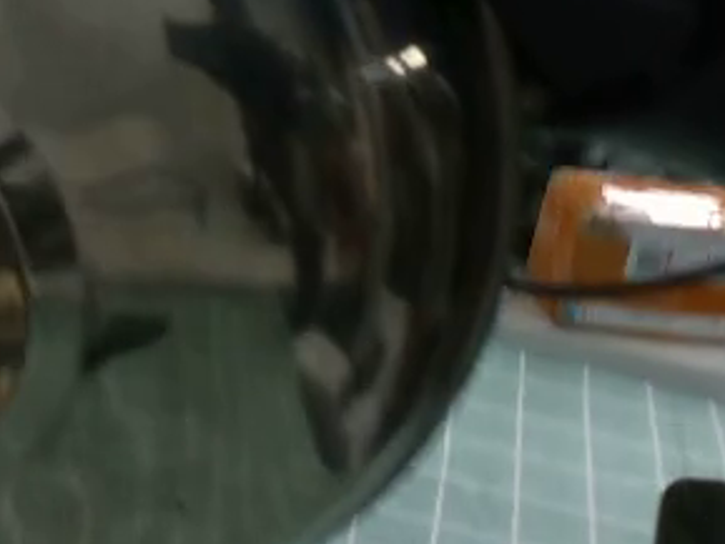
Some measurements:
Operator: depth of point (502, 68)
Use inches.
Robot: Its depth is about 8.8 inches.
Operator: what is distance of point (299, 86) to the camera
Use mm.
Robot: Depth: 204 millimeters.
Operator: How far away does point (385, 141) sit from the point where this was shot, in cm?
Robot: Roughly 21.4 centimeters.
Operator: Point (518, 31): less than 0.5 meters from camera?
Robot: Yep
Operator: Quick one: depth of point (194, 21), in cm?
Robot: I'd estimate 20.0 centimeters.
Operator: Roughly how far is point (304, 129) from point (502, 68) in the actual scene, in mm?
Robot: roughly 34 millimeters
